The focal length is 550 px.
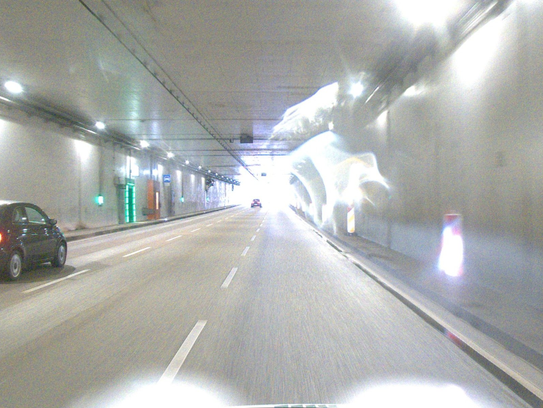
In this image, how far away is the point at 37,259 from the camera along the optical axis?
1149cm

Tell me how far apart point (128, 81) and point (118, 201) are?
15.2 metres

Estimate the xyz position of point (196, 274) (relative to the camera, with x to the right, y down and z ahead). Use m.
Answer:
(-1.58, 1.42, 11.63)

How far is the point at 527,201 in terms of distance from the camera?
24.8 ft

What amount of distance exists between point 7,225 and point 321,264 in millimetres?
6956

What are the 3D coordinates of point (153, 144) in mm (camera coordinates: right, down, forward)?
(-7883, -3788, 36847)

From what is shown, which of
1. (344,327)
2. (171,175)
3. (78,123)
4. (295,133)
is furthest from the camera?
(171,175)

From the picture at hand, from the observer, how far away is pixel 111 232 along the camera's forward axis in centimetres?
2569

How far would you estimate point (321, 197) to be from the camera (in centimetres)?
4317

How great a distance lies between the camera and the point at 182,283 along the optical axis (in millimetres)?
10405

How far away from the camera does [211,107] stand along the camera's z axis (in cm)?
2249

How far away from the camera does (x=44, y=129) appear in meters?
21.6

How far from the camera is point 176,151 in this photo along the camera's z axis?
139 ft

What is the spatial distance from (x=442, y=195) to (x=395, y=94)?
5239 mm

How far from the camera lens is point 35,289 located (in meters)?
9.67

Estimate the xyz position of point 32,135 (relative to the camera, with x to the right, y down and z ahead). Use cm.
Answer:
(-884, -243, 2058)

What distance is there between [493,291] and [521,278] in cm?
69

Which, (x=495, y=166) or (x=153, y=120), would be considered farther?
(x=153, y=120)

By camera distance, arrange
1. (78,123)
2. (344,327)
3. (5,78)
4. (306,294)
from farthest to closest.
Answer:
(78,123)
(5,78)
(306,294)
(344,327)

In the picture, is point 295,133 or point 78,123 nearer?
point 78,123

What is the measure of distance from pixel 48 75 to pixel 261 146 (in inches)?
929

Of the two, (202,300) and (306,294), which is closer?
(202,300)

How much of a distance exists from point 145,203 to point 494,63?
104 ft
